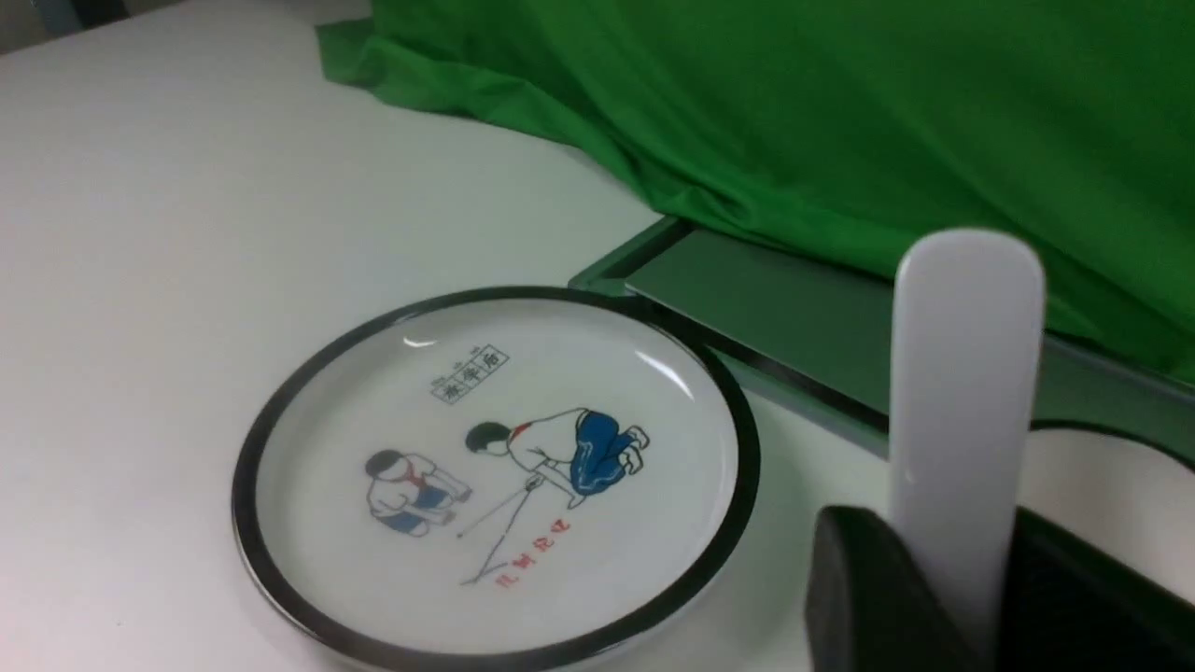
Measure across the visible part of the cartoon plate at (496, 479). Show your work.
Physical span ≈ 18.3 cm
Edge pixels: (233, 483), (757, 474)
Apparent span = sqrt((757 - 233)^2 + (483 - 474)^2) = 524 px
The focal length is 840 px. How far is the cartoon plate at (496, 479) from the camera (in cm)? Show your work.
Depth = focal length * physical span / apparent span = 840 * 18.3 / 524 = 29.3 cm
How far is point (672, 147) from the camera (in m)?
0.48
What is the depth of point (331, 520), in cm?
30.6
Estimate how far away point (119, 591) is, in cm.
29.3
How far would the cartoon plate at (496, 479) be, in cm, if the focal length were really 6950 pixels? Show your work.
Depth = focal length * physical span / apparent span = 6950 * 18.3 / 524 = 242.7 cm
